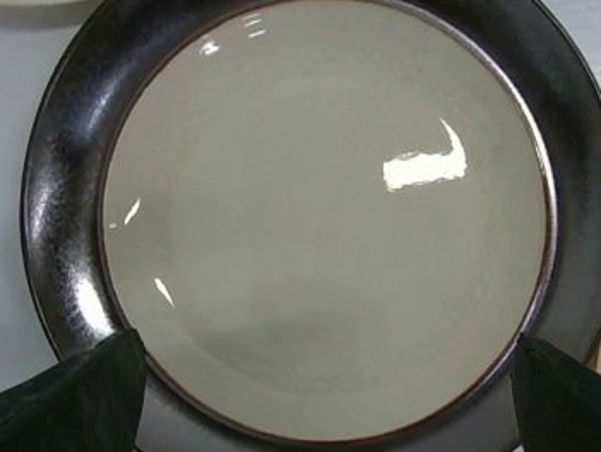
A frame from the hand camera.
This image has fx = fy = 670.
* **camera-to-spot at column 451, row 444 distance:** 10.0 inches
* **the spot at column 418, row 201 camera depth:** 10.7 inches
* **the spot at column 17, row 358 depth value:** 11.1 inches
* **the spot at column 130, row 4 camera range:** 9.7 inches
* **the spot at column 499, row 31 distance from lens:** 10.0 inches
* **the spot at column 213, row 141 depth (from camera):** 10.8 inches
